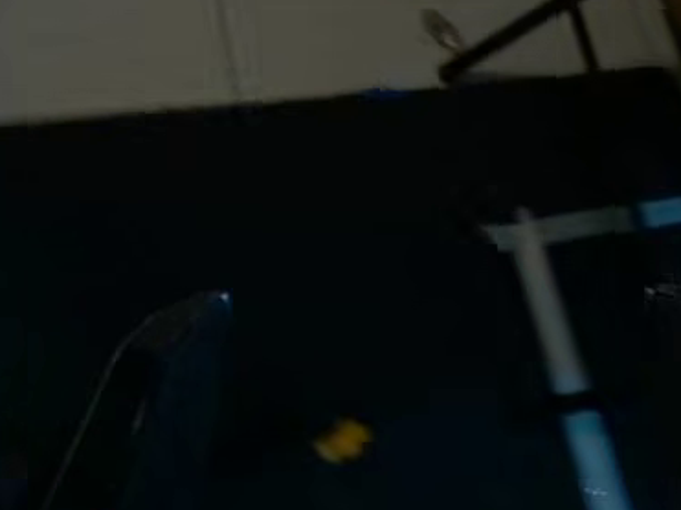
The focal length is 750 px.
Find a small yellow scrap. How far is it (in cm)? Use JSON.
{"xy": [340, 439], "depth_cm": 70.4}
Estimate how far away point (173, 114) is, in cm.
85.0
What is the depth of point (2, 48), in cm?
85.1
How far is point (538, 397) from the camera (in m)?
0.772
